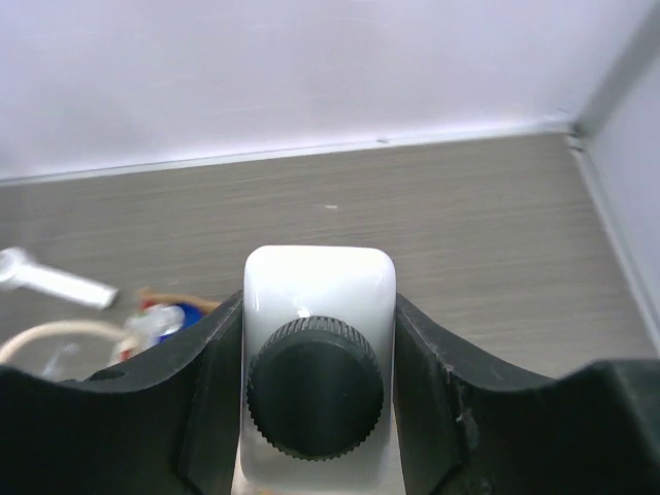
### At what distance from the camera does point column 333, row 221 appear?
0.620m

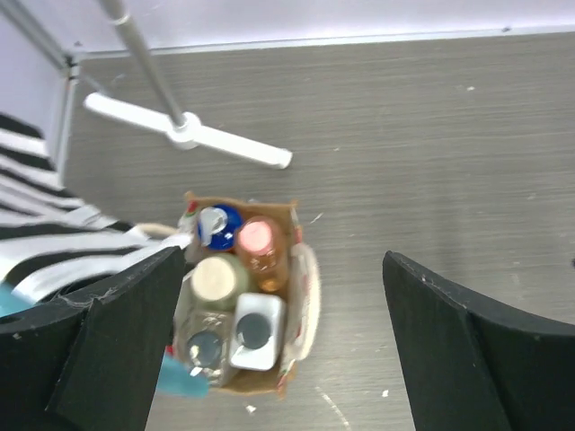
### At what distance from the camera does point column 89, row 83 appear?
0.645m

